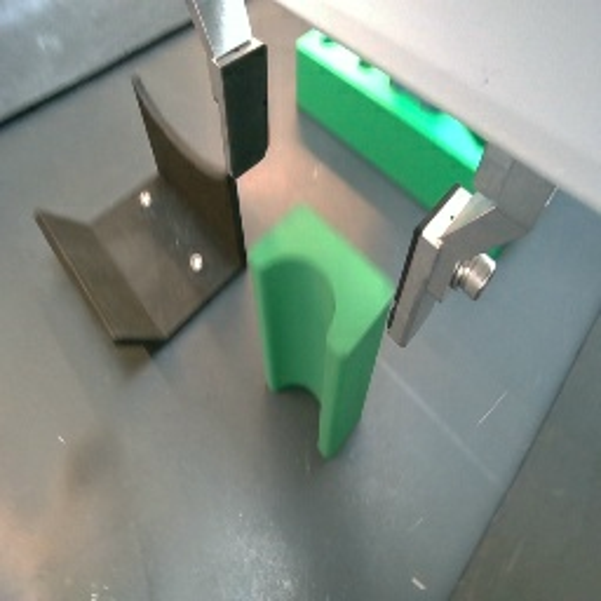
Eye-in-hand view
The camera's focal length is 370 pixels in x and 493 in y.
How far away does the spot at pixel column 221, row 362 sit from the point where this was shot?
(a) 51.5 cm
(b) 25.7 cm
(b)

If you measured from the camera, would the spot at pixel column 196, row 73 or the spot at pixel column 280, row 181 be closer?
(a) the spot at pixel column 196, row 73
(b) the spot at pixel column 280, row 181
(b)

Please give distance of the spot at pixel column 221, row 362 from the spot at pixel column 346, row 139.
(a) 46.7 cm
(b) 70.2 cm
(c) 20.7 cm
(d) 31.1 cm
(c)

